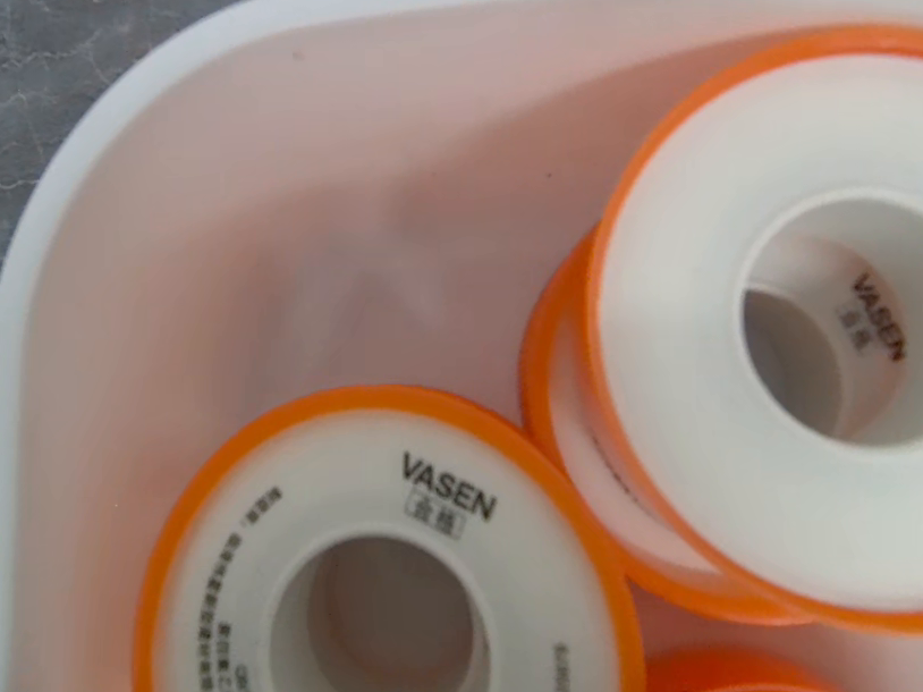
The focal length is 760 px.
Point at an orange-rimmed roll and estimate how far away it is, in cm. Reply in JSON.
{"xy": [338, 523], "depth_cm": 10.8}
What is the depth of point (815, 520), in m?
0.10
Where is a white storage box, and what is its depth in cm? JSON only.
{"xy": [421, 211], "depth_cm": 15.2}
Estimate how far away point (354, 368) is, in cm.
15.9
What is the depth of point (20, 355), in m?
0.10
